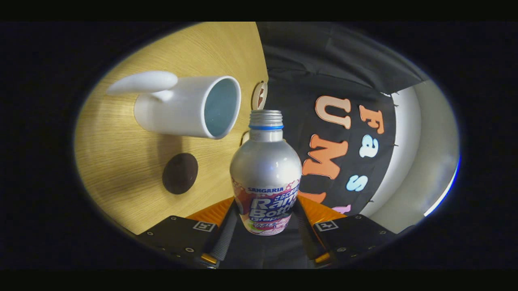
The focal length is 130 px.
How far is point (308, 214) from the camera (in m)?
0.097
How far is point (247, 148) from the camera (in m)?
0.106
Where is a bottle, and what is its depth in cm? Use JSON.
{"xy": [265, 164], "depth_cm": 9.7}
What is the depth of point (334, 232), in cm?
5.7
